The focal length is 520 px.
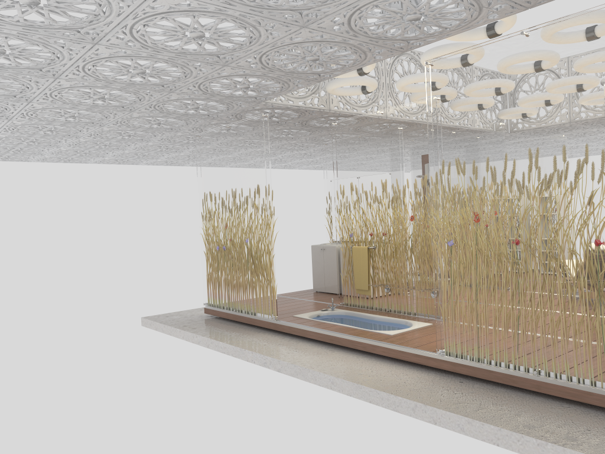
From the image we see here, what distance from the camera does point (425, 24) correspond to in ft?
13.9

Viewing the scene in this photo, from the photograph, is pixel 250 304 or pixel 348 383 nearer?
pixel 348 383

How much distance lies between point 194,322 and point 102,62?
13.1ft

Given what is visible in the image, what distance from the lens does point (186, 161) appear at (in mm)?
13008

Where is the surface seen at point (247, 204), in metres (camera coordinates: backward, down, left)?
(-6.92, -0.29, 0.72)

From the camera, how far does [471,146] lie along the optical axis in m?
4.29

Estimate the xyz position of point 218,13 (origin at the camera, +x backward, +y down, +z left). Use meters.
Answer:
(-3.82, -1.55, 0.61)

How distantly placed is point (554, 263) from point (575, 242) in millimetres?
224

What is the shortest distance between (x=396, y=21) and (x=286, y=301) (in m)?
4.94

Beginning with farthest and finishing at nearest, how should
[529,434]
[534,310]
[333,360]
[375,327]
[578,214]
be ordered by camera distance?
1. [375,327]
2. [333,360]
3. [534,310]
4. [578,214]
5. [529,434]

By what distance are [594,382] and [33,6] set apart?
15.3 ft

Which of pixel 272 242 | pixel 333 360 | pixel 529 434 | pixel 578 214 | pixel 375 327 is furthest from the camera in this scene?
pixel 272 242

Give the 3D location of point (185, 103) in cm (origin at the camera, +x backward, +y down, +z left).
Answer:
(-667, -158, 149)

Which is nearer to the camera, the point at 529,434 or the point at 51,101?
the point at 529,434

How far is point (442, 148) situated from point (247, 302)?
11.8 feet

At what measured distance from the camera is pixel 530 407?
12.5 feet

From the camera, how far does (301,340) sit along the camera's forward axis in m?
6.16

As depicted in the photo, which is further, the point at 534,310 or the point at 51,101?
the point at 51,101

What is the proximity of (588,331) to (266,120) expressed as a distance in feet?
14.4

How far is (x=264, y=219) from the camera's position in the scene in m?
6.63

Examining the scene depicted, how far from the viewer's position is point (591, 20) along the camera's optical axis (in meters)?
3.54

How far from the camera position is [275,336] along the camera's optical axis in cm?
647

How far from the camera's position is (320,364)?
202 inches
